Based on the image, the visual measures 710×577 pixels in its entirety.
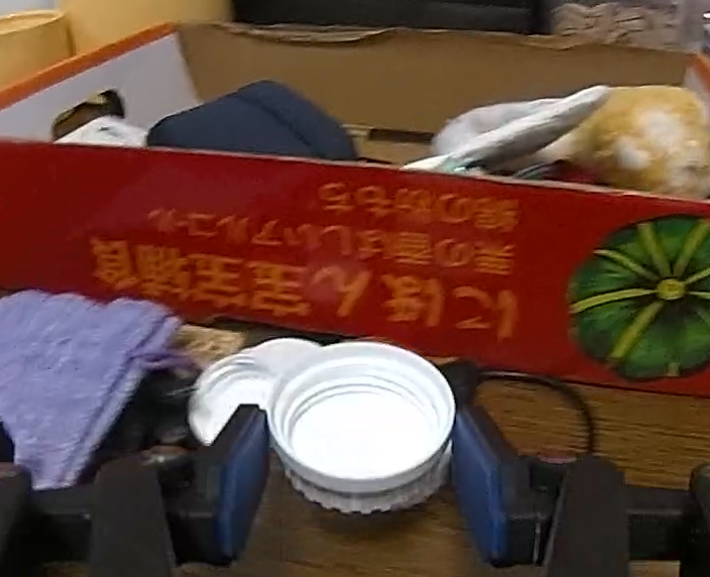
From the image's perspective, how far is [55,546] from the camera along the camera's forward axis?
91 mm

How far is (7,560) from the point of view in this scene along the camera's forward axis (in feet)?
0.24

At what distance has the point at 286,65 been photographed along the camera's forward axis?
1.476 ft

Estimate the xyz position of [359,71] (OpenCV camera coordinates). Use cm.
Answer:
(0.3, -13.1, 43.9)

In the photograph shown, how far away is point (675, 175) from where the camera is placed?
0.28 metres

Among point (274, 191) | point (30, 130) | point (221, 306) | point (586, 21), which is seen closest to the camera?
point (274, 191)

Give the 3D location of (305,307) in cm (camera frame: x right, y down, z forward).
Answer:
(-1.7, 0.6, 25.4)

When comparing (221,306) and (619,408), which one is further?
(221,306)

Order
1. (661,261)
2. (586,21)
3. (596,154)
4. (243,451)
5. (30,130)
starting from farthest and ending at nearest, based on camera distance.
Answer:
(586,21) → (30,130) → (596,154) → (661,261) → (243,451)

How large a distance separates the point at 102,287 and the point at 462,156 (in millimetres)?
144

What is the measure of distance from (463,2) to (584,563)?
0.55m

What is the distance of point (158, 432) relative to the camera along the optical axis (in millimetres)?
212

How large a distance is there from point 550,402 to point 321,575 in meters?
0.10

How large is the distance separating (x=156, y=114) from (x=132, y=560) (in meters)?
0.40

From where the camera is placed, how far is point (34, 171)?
0.841ft

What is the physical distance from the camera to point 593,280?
21.8cm

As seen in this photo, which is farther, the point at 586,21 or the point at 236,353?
the point at 586,21

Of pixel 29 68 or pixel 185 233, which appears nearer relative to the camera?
pixel 185 233

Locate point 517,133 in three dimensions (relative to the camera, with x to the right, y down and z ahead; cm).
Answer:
(5.9, -5.6, 26.4)

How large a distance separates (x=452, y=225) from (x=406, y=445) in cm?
9.3

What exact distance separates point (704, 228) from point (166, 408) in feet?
0.54

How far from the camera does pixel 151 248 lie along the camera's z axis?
259 mm

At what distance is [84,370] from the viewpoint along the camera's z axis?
0.21 metres
